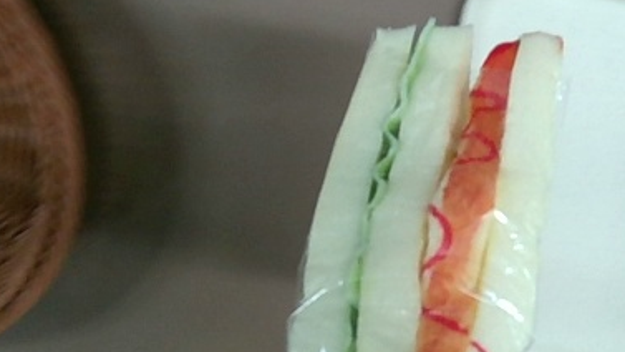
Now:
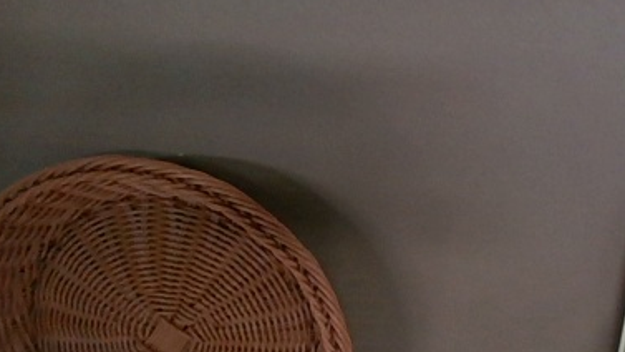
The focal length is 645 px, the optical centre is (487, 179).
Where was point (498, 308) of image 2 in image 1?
[289, 101]
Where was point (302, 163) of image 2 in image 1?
out of view
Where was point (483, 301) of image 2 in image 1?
[270, 91]
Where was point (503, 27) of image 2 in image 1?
out of view
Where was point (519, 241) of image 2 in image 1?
[316, 15]
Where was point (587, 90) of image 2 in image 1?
out of view
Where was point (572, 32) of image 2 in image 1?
out of view
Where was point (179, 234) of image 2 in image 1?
out of view
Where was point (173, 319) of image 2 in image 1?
out of view
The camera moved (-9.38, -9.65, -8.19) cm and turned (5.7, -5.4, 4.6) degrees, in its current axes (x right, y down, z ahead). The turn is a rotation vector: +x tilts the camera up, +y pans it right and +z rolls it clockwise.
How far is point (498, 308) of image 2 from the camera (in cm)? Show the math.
Same point in image 1: (289, 101)
Lens distortion: small
With the camera's turn undone = (289, 101) rotated by (-5.7, 5.4, -4.6) degrees = (352, 180)
Disparity in x = 352 − 498 = -146 px
Pixels from centre = 352 − 487 = -135 px
Depth = (focal length × move right − pixels from centre × move ahead) ÷ disparity = (645 × (-9.38) − (-135) × (-8.19)) ÷ (-146) = (-6050.1 − 1105.65) ÷ (-146) = -7155.75 ÷ (-146) = 49.0 cm
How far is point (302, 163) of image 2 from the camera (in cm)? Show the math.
Same point in image 1: out of view, so can't triangulate
Depth ≈ 46.4 cm
